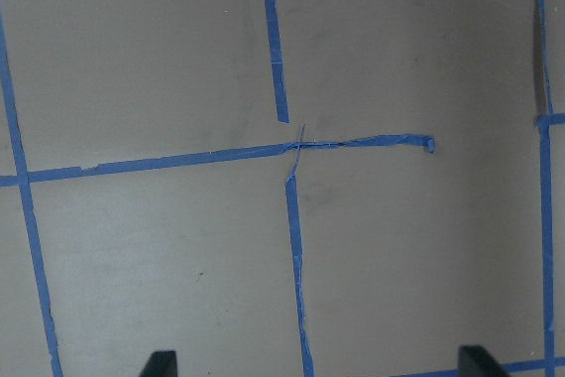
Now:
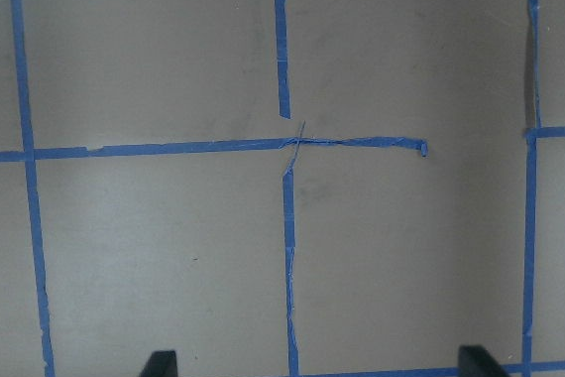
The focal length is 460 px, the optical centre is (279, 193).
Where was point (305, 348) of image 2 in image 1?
[320, 357]
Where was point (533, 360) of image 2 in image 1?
[557, 355]
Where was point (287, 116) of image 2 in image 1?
[286, 120]
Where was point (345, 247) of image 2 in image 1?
[354, 252]
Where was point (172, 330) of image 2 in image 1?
[183, 347]
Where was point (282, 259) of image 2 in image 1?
[290, 268]
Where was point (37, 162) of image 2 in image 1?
[31, 185]
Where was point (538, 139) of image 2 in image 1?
[551, 126]
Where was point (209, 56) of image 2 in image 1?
[200, 63]
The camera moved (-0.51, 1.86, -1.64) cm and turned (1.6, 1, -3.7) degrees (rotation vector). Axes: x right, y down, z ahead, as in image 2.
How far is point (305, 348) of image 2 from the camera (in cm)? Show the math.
Same point in image 1: (320, 357)
Lens distortion: small
With the camera's turn undone = (320, 357) rotated by (-1.6, -1, 3.7) degrees = (301, 373)
Disparity in y = 373 - 348 = 25 px
Pixels from centre = 373 - 193 = 180 px
Depth = (focal length * move down - pixels from centre * move ahead) / disparity = (460 * 1.86 - 180 * (-1.64)) / 25 = (855.6 - (-295.2)) / 25 = 1150.8 / 25 = 46.0 cm
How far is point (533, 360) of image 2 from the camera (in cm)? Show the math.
Same point in image 1: (557, 355)
Lens distortion: small
With the camera's turn undone = (557, 355) rotated by (-1.6, -1, 3.7) degrees = (538, 385)
Disparity in y = 385 - 360 = 25 px
Pixels from centre = 385 - 193 = 192 px
Depth = (focal length * move down - pixels from centre * move ahead) / disparity = (460 * 1.86 - 192 * (-1.64)) / 25 = (855.6 - (-314.88)) / 25 = 1170.48 / 25 = 46.8 cm
